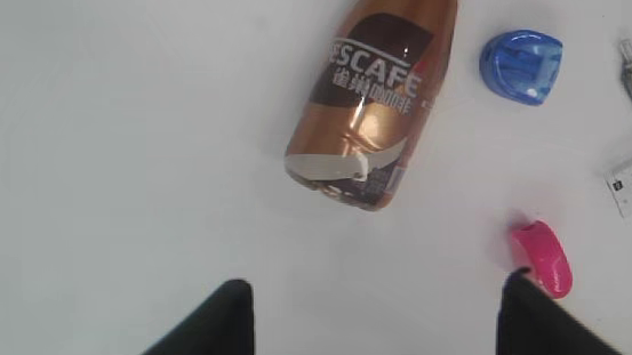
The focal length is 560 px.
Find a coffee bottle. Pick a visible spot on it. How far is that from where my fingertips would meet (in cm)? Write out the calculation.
Where the fingertips would meet: at (376, 318), depth ≈ 12.0 cm
Coffee bottle: at (372, 99), depth ≈ 24.8 cm
Forward = object depth - fingertip depth = 24.8 - 12.0 = 12.8 cm
Right of the fingertips ≈ 0.0 cm
Down from the fingertips ≈ -6.3 cm
Distance = √(forward² + right² + down²) = √(12.8² + 0.0² + (-6.3)²) = 14.3 cm
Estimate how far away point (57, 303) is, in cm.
30.0
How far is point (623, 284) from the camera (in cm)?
34.3
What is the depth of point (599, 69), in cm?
31.8
